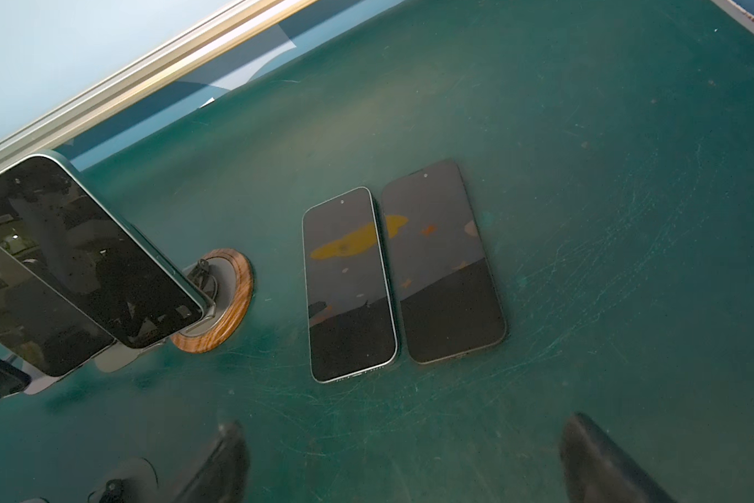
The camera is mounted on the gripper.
left/right shift for the dark phone located at (35, 209)	Left by 22 centimetres.
